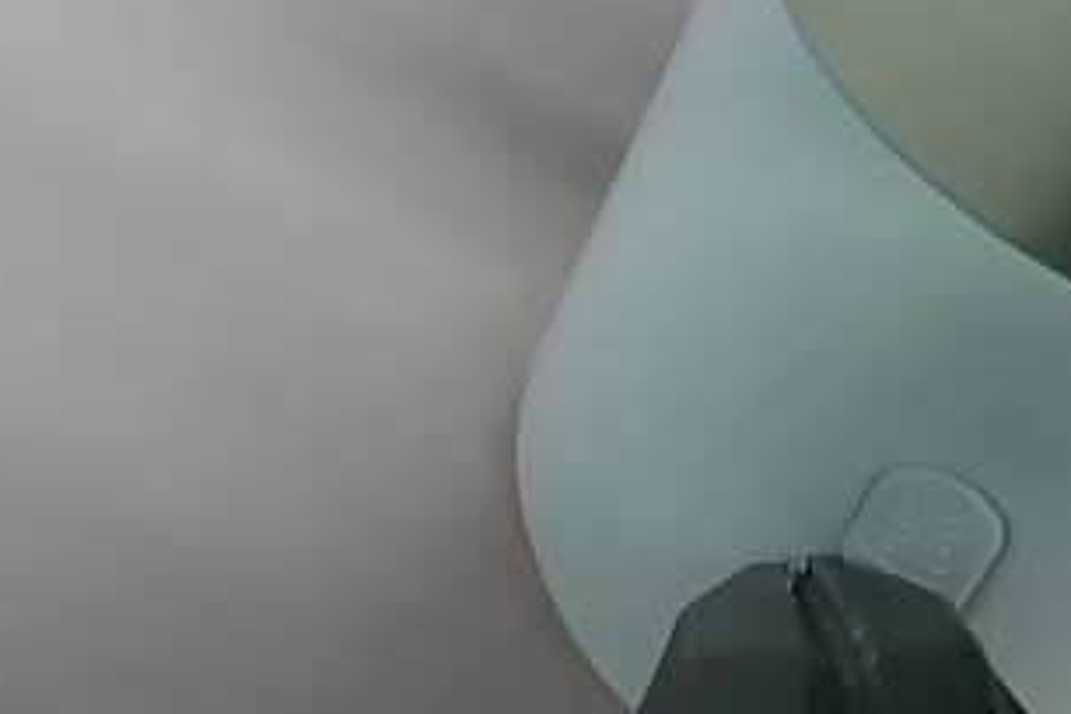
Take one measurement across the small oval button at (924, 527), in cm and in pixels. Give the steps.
Actual span ≈ 1.1 cm
Endpoints: (861, 499), (998, 561)
Span in the image = √((998 - 861)² + (561 - 499)²) = 150 px
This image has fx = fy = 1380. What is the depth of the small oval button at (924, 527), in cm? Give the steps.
Distance from the camera = focal length · actual span / span in the image = 1380 · 1.1 / 150 = 10.1 cm
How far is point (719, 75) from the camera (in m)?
0.103
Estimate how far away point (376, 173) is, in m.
0.164
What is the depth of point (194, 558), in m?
0.127
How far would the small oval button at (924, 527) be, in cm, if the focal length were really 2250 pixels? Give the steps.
Distance from the camera = focal length · actual span / span in the image = 2250 · 1.1 / 150 = 16.5 cm
